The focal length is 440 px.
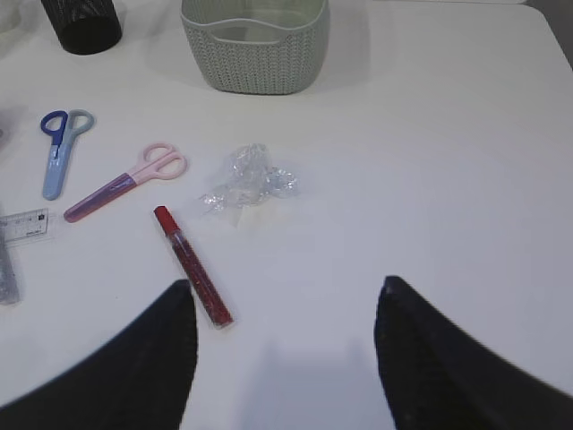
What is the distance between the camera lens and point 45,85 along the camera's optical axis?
530 millimetres

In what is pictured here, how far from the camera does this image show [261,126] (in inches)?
19.02

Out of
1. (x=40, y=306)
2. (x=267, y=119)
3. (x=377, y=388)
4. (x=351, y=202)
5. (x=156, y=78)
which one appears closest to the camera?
(x=377, y=388)

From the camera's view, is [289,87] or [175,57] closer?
[289,87]

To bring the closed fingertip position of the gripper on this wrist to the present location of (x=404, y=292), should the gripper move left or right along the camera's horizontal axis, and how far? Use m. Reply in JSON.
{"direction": "right", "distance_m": 0.029}

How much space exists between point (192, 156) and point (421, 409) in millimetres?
399

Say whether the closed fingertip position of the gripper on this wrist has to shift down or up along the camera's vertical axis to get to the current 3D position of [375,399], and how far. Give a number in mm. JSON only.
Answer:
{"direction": "down", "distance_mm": 117}

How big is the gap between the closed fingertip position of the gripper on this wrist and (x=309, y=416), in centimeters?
22.4

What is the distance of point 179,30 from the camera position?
23.58 inches

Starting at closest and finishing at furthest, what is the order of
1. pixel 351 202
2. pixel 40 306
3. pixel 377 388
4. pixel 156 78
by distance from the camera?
pixel 377 388 < pixel 40 306 < pixel 351 202 < pixel 156 78

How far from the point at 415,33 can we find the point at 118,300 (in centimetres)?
48.4

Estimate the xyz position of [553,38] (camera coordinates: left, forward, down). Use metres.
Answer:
(-0.343, 0.573, -0.205)

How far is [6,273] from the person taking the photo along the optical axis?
0.370 meters

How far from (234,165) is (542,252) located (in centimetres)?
29.2

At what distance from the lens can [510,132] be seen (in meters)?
0.470

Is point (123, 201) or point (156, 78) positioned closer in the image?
point (123, 201)

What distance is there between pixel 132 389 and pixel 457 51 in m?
0.582

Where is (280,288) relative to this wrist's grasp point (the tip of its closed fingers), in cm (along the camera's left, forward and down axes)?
(0.5, 24.4, 5.0)

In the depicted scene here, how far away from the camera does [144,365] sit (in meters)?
0.081

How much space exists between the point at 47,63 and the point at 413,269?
0.504 metres

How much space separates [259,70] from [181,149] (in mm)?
120

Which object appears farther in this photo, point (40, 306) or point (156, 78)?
point (156, 78)

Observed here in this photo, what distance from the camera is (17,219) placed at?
41.0 centimetres

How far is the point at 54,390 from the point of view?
7.0cm

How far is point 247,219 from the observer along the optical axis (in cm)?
40.8

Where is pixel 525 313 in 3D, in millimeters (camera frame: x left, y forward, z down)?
(-187, 350, 91)

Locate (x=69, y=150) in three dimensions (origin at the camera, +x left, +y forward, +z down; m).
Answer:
(0.228, 0.462, -0.050)
